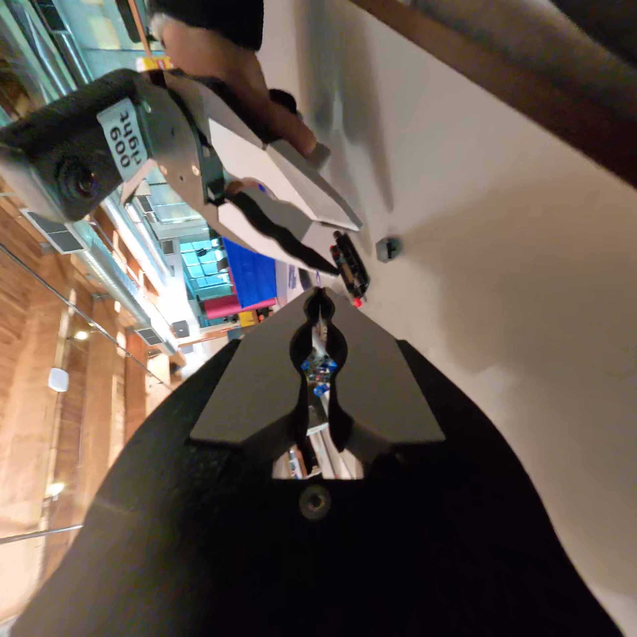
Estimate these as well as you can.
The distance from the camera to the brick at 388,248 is 156 mm.
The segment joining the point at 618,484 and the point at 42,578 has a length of 4851 mm.
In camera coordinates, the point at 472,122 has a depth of 97 mm.
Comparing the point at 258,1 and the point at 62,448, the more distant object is the point at 62,448.
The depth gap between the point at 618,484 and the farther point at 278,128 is 92 mm.
